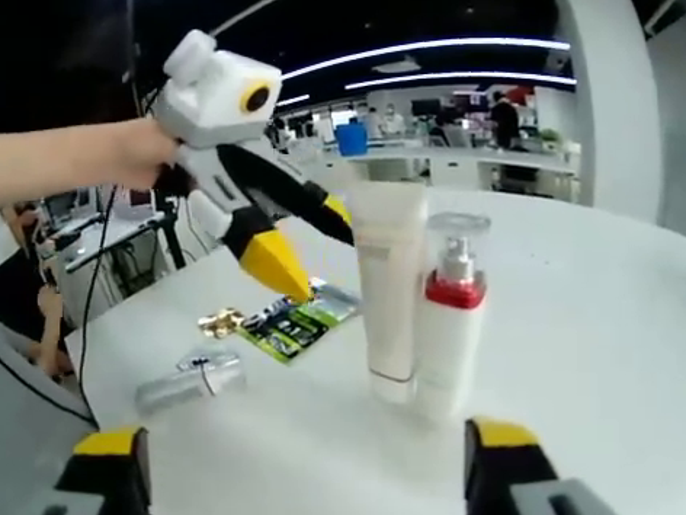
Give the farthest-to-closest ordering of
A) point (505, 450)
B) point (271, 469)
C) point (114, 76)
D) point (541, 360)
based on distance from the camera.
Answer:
point (114, 76) > point (541, 360) > point (271, 469) > point (505, 450)

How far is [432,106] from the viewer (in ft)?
15.77

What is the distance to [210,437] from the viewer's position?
221 millimetres

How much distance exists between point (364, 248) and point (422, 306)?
0.06 metres

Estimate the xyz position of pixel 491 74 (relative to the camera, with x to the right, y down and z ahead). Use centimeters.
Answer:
(292.3, -353.1, 455.5)

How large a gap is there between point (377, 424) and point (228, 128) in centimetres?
25.8

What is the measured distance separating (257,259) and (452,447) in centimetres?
20.3

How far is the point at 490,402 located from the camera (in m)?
0.23

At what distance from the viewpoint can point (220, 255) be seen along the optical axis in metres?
0.68

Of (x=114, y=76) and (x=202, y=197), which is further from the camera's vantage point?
(x=114, y=76)

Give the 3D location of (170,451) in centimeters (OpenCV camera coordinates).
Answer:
(-15.3, 17.4, 20.1)

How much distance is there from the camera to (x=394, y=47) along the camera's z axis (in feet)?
13.06

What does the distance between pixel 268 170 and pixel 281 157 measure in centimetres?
2.1

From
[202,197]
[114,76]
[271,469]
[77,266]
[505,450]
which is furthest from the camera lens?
[77,266]

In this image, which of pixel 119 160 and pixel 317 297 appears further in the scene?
pixel 317 297

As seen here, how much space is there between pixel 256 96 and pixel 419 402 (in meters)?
0.26

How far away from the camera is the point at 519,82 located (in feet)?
14.46

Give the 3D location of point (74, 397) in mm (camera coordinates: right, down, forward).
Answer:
(-333, 168, 239)

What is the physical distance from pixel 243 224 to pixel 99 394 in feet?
1.07

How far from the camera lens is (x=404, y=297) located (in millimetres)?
205

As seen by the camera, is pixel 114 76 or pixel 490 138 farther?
pixel 490 138

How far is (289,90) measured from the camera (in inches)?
207.53

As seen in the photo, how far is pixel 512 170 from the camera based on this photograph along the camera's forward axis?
8.633 feet
